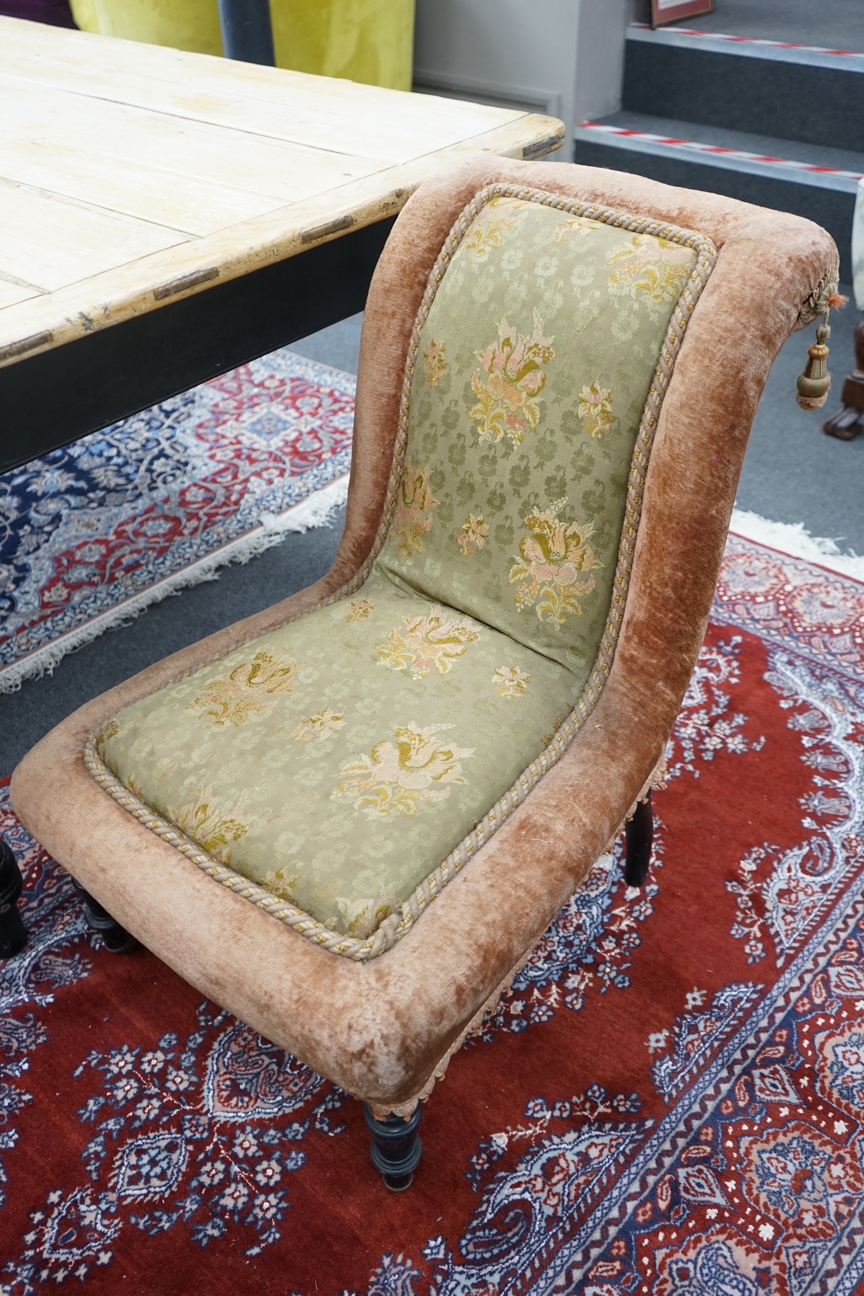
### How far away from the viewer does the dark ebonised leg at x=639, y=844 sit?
about 1.93 m

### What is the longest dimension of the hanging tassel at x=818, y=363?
about 0.13 m

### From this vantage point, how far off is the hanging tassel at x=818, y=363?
about 1.57 m

